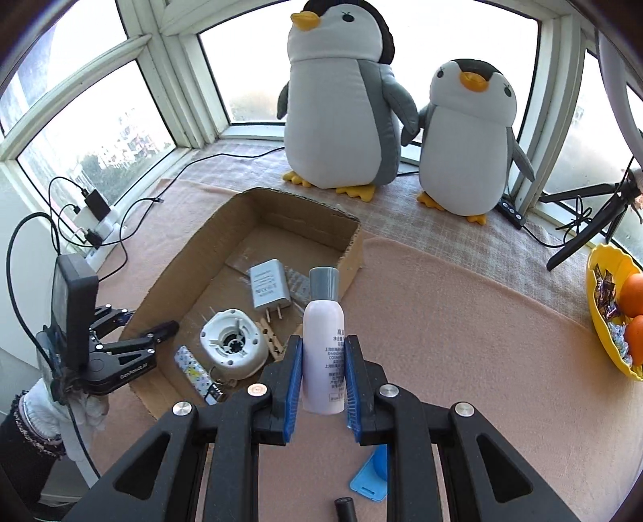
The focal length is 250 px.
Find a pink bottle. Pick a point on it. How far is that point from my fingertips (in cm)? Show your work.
Where the fingertips would meet: pixel (324, 348), depth ≈ 12.9 cm
Pink bottle: pixel (324, 357), depth ≈ 10.5 cm
Ahead = object depth − fingertip depth = 10.5 − 12.9 = -2.4 cm
Right of the fingertips ≈ 0.0 cm
Down from the fingertips ≈ -0.2 cm
Distance = √(ahead² + right² + down²) = √((-2.4)² + 0.0² + (-0.2)²) = 2.4 cm
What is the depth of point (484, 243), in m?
0.28
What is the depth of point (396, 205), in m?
0.33
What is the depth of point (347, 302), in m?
0.26
